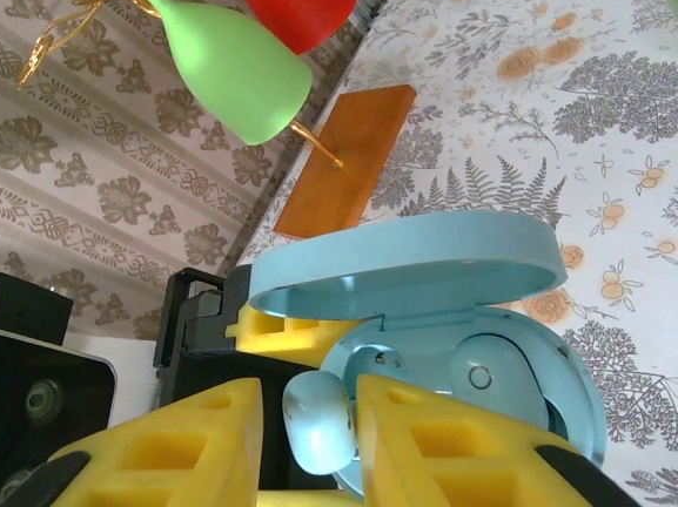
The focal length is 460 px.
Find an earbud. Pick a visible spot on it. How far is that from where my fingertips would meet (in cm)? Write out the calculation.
Where the fingertips would meet: pixel (311, 399), depth ≈ 9.3 cm
Earbud: pixel (319, 413), depth ≈ 8.9 cm
Ahead = object depth − fingertip depth = 8.9 − 9.3 = -0.4 cm
Right of the fingertips ≈ 0.1 cm
Down from the fingertips ≈ 0.1 cm
Straight-line distance = √(ahead² + right² + down²) = √((-0.4)² + 0.1² + 0.1²) = 0.4 cm
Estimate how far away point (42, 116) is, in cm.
54.2
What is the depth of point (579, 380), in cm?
7.9
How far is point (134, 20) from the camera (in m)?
0.579
